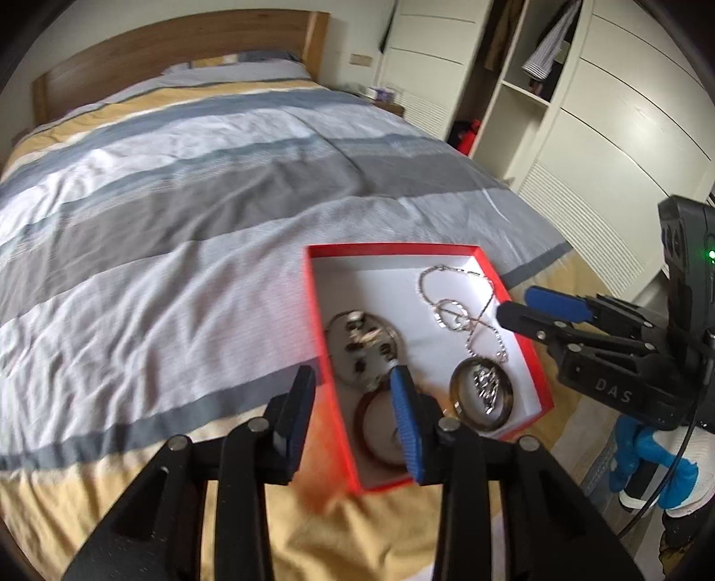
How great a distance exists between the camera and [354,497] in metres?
0.160

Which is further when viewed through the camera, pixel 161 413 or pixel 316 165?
pixel 316 165

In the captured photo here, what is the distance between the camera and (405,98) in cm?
141.4

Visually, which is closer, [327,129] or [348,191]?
[348,191]

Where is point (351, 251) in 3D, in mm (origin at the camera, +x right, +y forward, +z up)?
(-3, 260, 47)

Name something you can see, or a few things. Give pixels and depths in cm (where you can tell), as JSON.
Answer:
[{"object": "bed", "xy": [178, 214], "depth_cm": 29.4}, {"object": "round silver dish", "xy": [366, 354], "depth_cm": 23.4}, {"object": "reddish-brown bangle", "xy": [380, 424]}]

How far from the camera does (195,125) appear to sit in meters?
0.514

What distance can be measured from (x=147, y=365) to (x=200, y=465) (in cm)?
17.5

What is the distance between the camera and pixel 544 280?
0.347 meters

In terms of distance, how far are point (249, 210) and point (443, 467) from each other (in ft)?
1.100

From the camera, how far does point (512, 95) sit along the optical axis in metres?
0.993

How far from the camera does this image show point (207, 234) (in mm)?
280

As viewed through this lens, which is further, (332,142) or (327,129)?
(327,129)

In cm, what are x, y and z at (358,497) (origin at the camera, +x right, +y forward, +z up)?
(0.3, 16.0, -14.0)

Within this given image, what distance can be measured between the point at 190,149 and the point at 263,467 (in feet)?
1.914

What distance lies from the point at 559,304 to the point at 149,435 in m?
0.323

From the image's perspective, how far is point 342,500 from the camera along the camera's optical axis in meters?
0.156

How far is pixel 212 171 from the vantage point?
0.367 m
